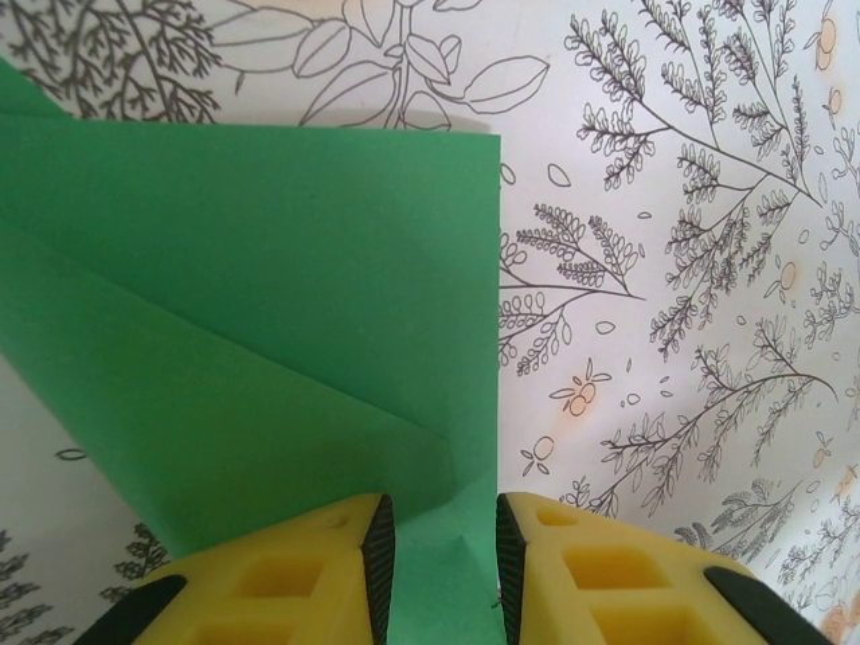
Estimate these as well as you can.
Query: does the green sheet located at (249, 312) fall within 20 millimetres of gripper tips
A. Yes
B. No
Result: B
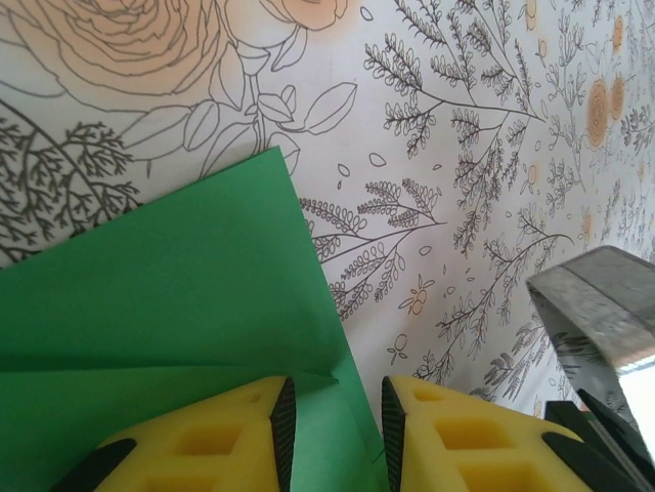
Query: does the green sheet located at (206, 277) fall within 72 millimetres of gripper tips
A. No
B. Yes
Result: B
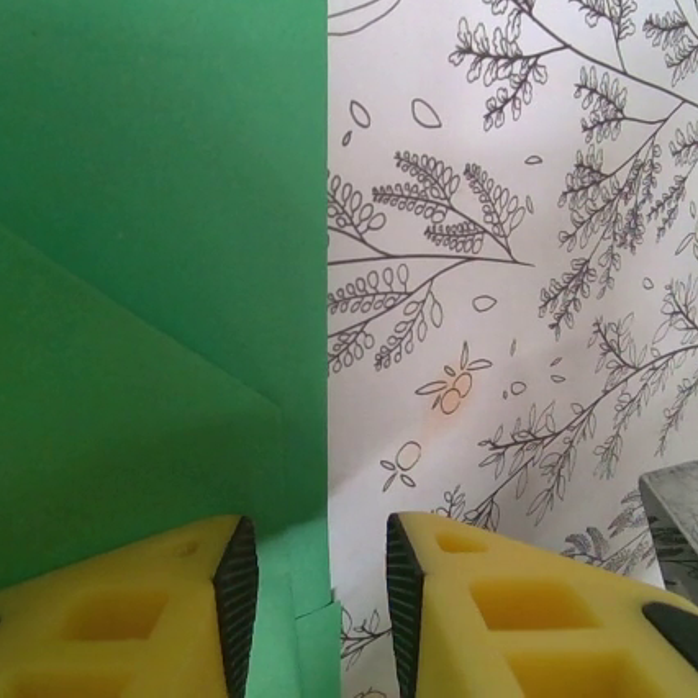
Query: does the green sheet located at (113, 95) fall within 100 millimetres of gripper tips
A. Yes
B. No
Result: A
